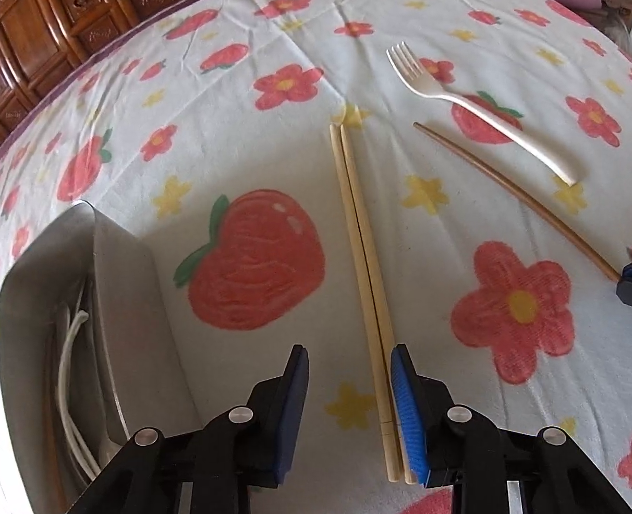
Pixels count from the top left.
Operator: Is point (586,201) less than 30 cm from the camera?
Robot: Yep
